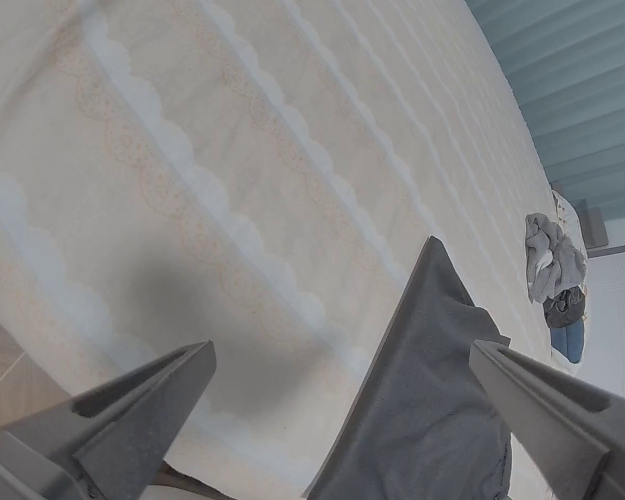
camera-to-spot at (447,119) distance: 32.9 cm
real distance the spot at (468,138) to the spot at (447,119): 7.0 cm
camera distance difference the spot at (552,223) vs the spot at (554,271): 9.5 cm
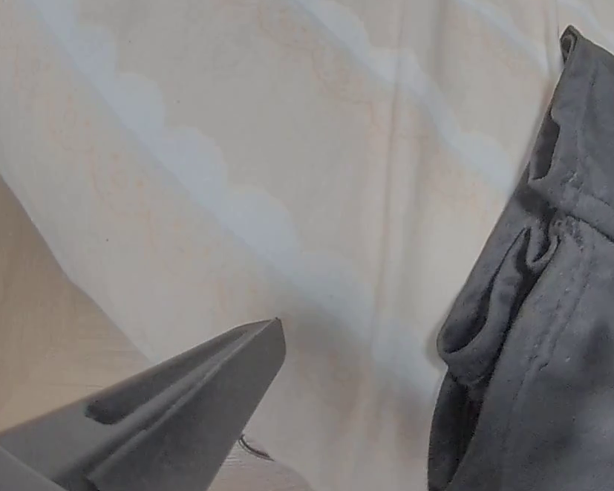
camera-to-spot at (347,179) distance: 12.4 cm
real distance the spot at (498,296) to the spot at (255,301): 7.3 cm
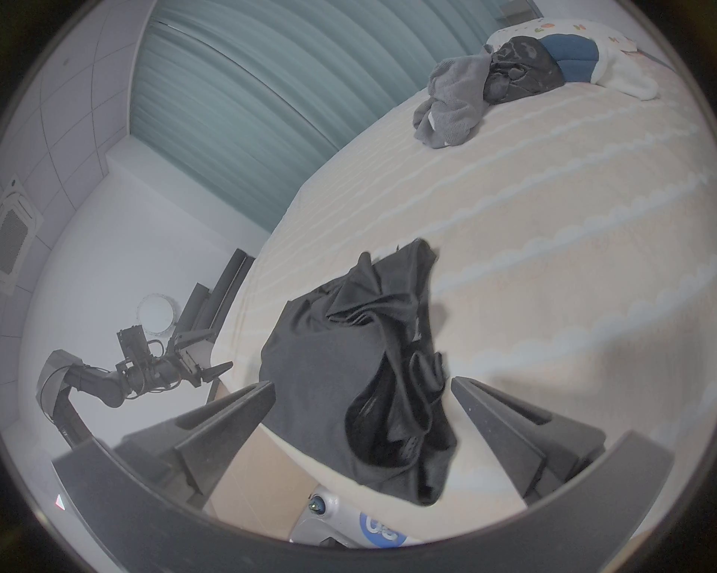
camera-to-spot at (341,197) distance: 50.8 cm
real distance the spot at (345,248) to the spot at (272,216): 238.9 cm
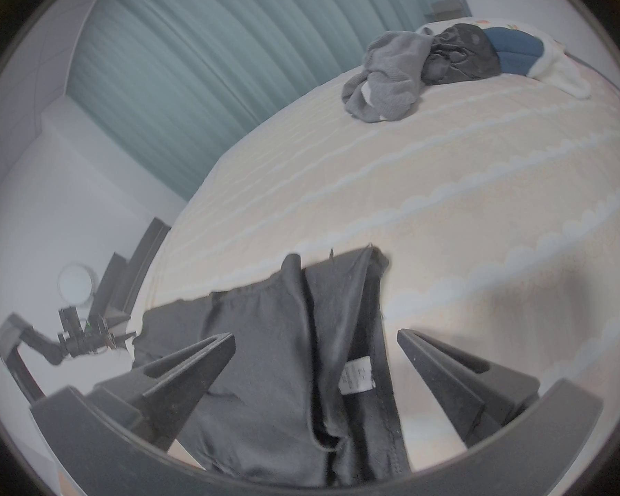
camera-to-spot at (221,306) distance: 18.9 cm
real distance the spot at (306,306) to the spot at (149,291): 72.0 cm
